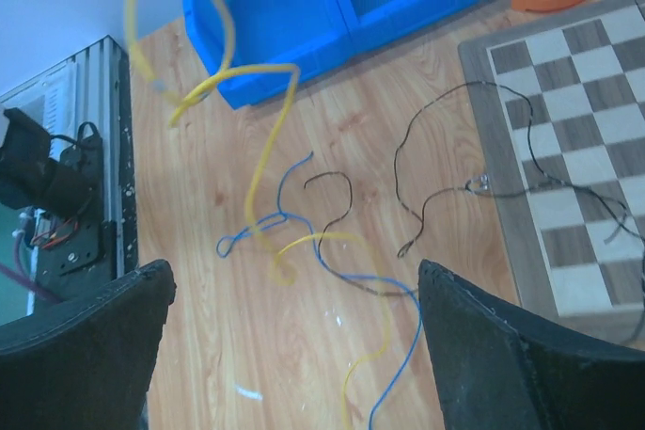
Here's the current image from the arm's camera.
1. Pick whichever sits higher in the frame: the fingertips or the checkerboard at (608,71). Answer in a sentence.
In the frame, the checkerboard at (608,71) appears higher than the fingertips.
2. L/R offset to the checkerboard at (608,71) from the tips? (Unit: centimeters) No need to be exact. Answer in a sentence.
The lateral shift required before the jaws line up with the checkerboard at (608,71) is 25 centimetres right.
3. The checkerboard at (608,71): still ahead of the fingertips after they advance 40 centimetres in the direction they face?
no
